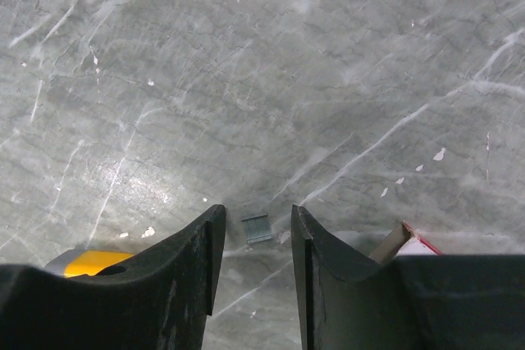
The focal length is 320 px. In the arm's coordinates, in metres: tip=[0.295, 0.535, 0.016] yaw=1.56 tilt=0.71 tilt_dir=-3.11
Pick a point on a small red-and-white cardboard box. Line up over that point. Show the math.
Small red-and-white cardboard box: pixel (404, 242)
Going straight down, the gripper lands at: (258, 210)
Gap right in the image: about 0.067 m
Gap up in the image: about -0.011 m
Image right, in the arm's axes = (cos(yaw), sin(yaw)) = (cos(1.56), sin(1.56)) = (0.011, 1.000)
Image up, in the arm's axes = (-sin(yaw), cos(yaw)) = (-1.000, 0.011)
Move = gap right * image right + gap up * image up = 0.067 * (0.011, 1.000) + (-0.011) * (-1.000, 0.011) = (0.012, 0.067) m
New position = tip + move = (0.295, 0.535) + (0.012, 0.067) = (0.307, 0.602) m
Length of the move = sqrt(0.012^2 + 0.067^2) = 0.068 m
Lined up already (within 0.02 m)? 0.068 >= 0.02, so no
